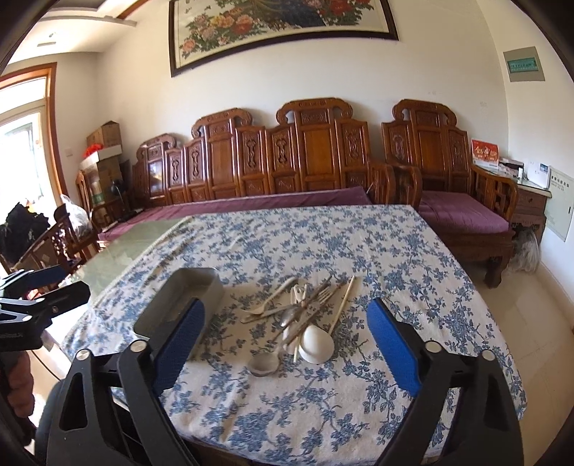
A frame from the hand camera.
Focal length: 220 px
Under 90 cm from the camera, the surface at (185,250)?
yes
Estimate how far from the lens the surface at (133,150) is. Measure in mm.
1697 mm
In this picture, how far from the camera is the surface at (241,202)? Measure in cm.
142.8 cm
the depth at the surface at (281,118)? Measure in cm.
136.0 cm
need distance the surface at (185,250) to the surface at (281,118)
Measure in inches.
45.5 in
